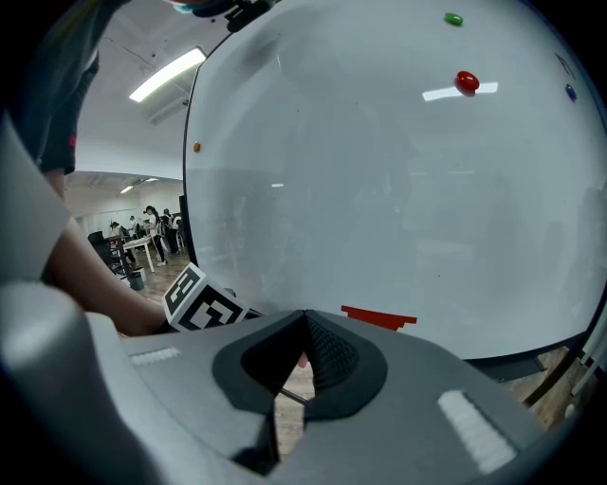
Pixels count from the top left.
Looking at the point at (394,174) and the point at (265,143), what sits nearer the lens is the point at (394,174).
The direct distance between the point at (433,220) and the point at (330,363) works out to 0.166 metres.
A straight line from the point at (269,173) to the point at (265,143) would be 0.054 metres long.
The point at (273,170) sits 0.209 metres from the camera.
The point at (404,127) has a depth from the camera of 0.114 metres.
